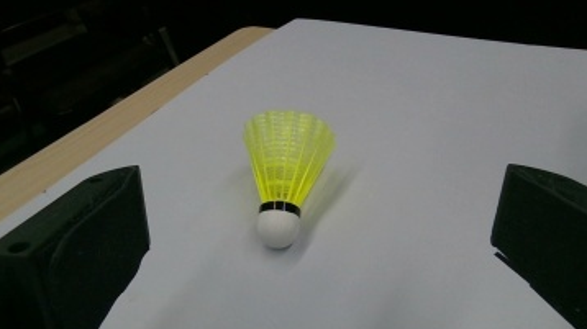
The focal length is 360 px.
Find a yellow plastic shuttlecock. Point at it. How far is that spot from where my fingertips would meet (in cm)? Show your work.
Where the fingertips would meet: pixel (326, 183), depth ≈ 11.2 cm
Yellow plastic shuttlecock: pixel (289, 138), depth ≈ 22.6 cm
Forward = object depth - fingertip depth = 22.6 - 11.2 = 11.4 cm
Right of the fingertips ≈ -1.4 cm
Down from the fingertips ≈ -2.6 cm
Distance = √(forward² + right² + down²) = √(11.4² + (-1.4)² + (-2.6)²) = 11.8 cm
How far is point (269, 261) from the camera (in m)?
0.22
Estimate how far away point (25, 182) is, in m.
0.33
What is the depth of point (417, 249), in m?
0.21
